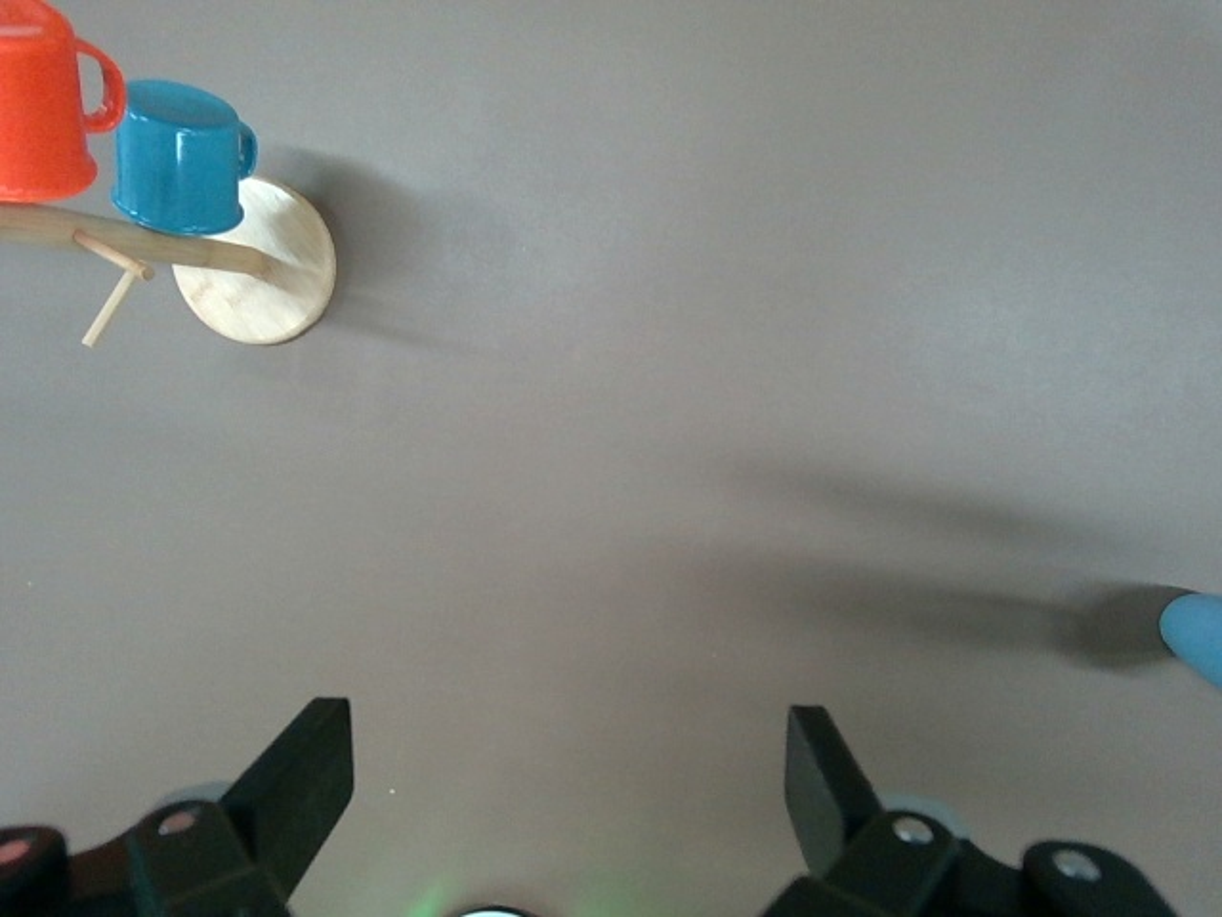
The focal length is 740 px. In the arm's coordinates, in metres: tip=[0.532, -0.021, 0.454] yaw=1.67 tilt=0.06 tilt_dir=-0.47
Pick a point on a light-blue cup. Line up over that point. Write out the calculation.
Light-blue cup: pixel (184, 148)
Where the gripper would land: (623, 463)
Gap right in the image ≈ -0.253 m
Gap up in the image ≈ 0.216 m
Image right, in the arm's axes = (cos(yaw), sin(yaw)) = (cos(1.67), sin(1.67)) = (-0.099, 0.995)
Image up, in the arm's axes = (-sin(yaw), cos(yaw)) = (-0.995, -0.099)
Move = gap right × image right + gap up × image up = -0.253 × (-0.099, 0.995) + 0.216 × (-0.995, -0.099) = (-0.190, -0.273) m
Target = tip + move = (0.532, -0.021) + (-0.190, -0.273) = (0.342, -0.294) m
Length of the move = √((-0.190)² + (-0.273)²) = 0.333 m
Lined up before the move (within 0.02 m)? 0.333 ≥ 0.02, so no
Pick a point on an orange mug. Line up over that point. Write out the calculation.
Orange mug: pixel (48, 163)
Where the gripper would land: (623, 463)
Gap right in the image ≈ -0.252 m
Gap up in the image ≈ 0.180 m
Image right, in the arm's axes = (cos(yaw), sin(yaw)) = (cos(1.67), sin(1.67)) = (-0.099, 0.995)
Image up, in the arm's axes = (-sin(yaw), cos(yaw)) = (-0.995, -0.099)
Move = gap right × image right + gap up × image up = -0.252 × (-0.099, 0.995) + 0.180 × (-0.995, -0.099) = (-0.154, -0.269) m
Target = tip + move = (0.532, -0.021) + (-0.154, -0.269) = (0.378, -0.290) m
Length of the move = √((-0.154)² + (-0.269)²) = 0.310 m
Lined up before the move (within 0.02 m)? 0.310 ≥ 0.02, so no
